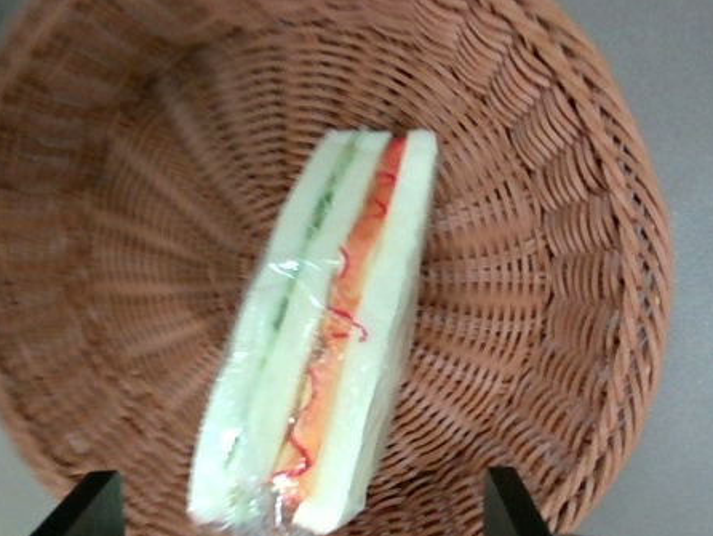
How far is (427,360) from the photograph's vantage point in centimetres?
27.8

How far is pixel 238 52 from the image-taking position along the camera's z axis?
0.866 ft

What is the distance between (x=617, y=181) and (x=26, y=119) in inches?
9.13

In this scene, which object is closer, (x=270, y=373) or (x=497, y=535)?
(x=497, y=535)

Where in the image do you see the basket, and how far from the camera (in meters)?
[552, 202], 0.245 meters

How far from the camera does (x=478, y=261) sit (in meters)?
0.263

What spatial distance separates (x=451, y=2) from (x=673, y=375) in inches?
7.34

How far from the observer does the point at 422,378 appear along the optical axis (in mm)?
281

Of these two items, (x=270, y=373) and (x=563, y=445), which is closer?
(x=270, y=373)

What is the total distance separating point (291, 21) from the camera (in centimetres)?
25.4

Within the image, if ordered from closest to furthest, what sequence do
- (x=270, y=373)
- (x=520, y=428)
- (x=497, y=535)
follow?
(x=497, y=535)
(x=270, y=373)
(x=520, y=428)

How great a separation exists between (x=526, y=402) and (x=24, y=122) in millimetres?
243

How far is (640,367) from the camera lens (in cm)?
21.7

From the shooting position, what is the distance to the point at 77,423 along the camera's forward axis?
0.981 ft

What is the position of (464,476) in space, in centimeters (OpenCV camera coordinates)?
(4.9, 9.5, 28.1)

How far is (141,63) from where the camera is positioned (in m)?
0.265

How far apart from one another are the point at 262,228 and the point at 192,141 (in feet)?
0.163

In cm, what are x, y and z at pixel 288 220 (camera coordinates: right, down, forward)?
(-2.3, -1.6, 21.4)
